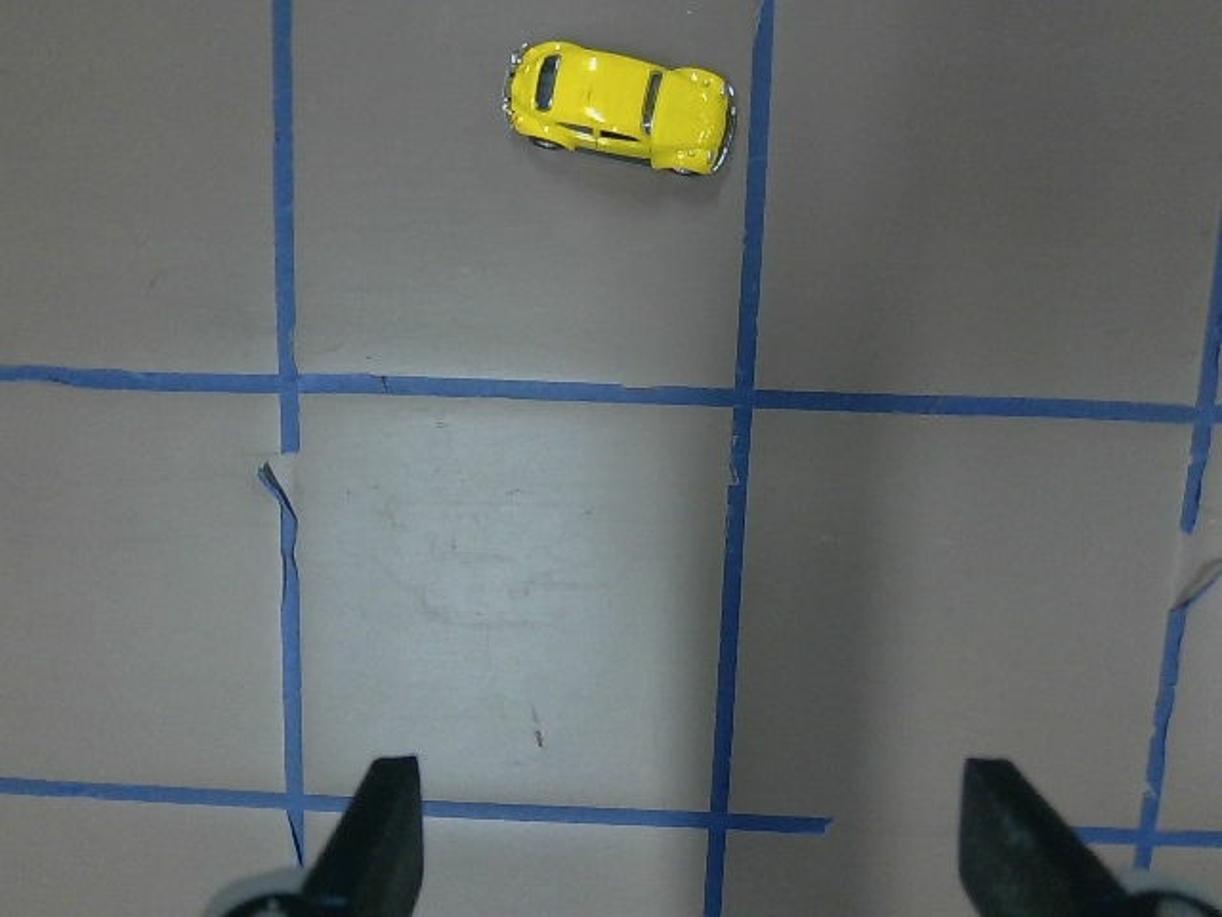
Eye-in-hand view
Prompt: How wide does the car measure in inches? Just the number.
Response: 1.7

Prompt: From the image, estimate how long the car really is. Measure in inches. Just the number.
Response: 4.5

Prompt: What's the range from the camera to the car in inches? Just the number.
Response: 16.6

